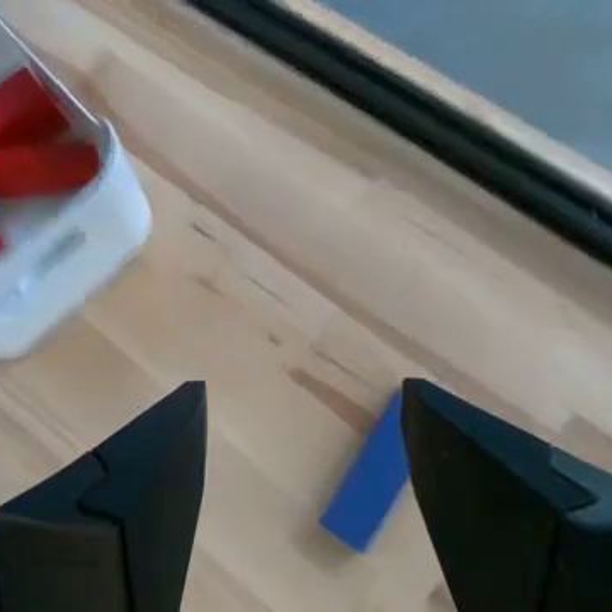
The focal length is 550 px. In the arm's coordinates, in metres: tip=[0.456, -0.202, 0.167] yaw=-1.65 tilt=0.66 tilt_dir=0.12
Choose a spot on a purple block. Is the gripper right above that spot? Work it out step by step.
Purple block: at (366, 476)
Where the gripper would land: (334, 441)
Error right in the picture ≈ 0.014 m
Error up in the picture ≈ -0.017 m
Picture right, in the arm's axes = (cos(yaw), sin(yaw)) = (cos(-1.65), sin(-1.65)) = (-0.079, -0.997)
Picture up, in the arm's axes = (-sin(yaw), cos(yaw)) = (0.997, -0.079)
Move = error right × picture right + error up × picture up = 0.014 × (-0.079, -0.997) + (-0.017) × (0.997, -0.079) = (-0.018, -0.013) m
Goal = tip + move = (0.456, -0.202) + (-0.018, -0.013) = (0.438, -0.215) m
Distance to move = √((-0.018)² + (-0.013)²) = 0.022 m
Lined up (within 0.02 m)? 0.022 ≥ 0.02, so no
